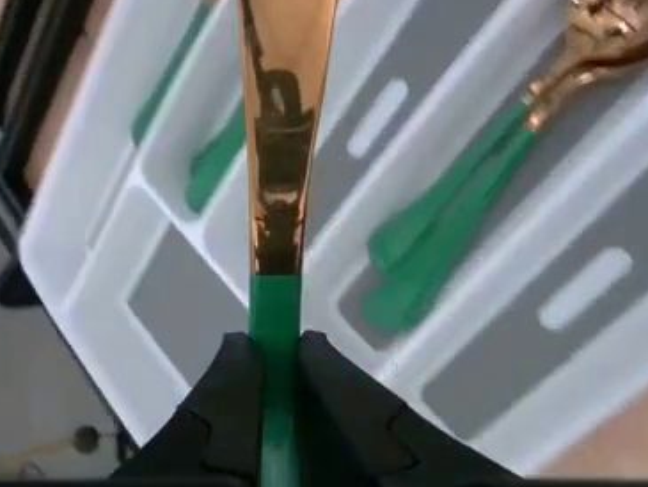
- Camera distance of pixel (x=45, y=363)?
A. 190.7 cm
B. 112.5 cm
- A. 190.7 cm
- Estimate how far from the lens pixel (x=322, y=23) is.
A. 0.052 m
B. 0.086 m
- B. 0.086 m
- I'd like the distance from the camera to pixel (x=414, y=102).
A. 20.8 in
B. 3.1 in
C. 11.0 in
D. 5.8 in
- C. 11.0 in
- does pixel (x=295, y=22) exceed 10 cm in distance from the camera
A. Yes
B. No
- B. No
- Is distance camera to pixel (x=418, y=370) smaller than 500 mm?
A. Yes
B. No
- A. Yes
